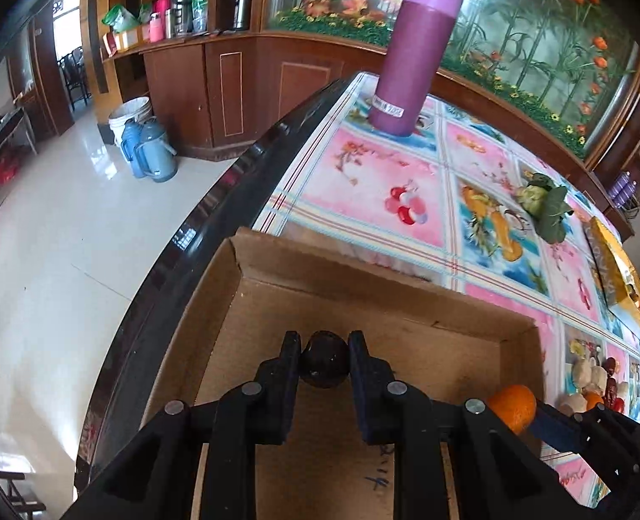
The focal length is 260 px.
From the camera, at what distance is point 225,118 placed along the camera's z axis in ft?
3.708

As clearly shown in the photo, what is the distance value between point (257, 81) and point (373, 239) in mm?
1228

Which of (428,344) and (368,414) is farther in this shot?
(428,344)

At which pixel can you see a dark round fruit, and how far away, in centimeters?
(325, 361), 10.8 centimeters

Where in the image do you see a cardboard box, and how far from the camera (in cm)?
(251, 257), 13.9 cm

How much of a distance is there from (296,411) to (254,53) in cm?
131.1

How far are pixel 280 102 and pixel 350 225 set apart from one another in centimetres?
119.5

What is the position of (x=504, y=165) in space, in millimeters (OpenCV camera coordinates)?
(289, -154, 311)

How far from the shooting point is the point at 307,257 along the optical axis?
0.422 feet

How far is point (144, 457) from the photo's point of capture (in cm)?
4.3

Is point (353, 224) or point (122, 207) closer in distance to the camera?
point (353, 224)

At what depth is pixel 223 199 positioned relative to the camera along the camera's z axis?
0.618 ft

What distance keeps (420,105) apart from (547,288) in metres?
0.254

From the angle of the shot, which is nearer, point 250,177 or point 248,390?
point 248,390

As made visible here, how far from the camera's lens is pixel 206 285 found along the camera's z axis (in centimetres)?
11.8

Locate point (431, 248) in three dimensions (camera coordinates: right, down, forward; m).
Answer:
(0.088, -0.010, 0.192)

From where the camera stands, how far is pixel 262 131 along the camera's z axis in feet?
4.155

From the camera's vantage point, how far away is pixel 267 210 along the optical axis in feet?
0.601

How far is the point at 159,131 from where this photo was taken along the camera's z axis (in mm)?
987
